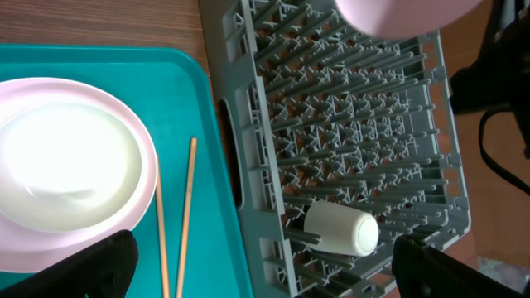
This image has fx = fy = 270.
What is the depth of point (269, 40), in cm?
40.6
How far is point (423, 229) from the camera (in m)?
0.579
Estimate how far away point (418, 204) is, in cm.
60.9
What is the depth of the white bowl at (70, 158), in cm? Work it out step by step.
Actual span ≈ 13.2 cm
Edges: (70, 103), (70, 230)
Span in the image = 230 − 103 = 127 px
Distance = focal length × actual span / span in the image = 270 × 13.2 / 127 = 28.1 cm
